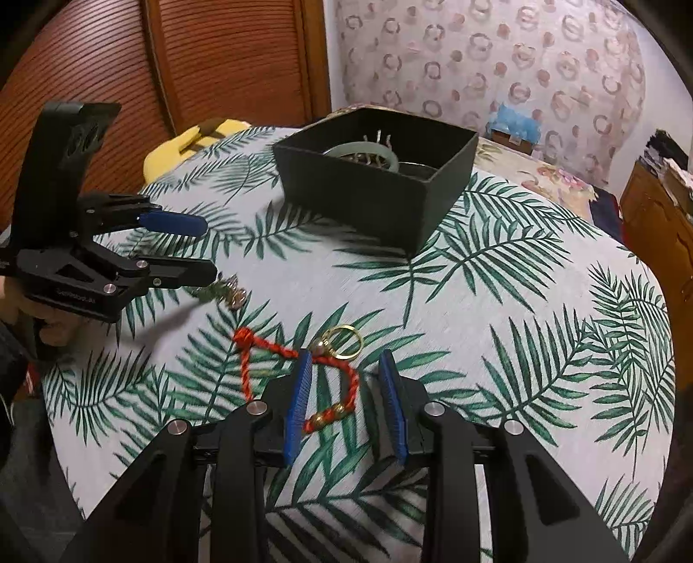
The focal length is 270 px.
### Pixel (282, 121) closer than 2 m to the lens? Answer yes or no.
yes

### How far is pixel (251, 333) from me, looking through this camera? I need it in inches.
around 6 in

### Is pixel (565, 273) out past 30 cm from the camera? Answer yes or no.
no

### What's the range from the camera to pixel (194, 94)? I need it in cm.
around 62 cm

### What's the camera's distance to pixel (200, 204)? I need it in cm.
around 25 cm

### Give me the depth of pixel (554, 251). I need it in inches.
around 7 in

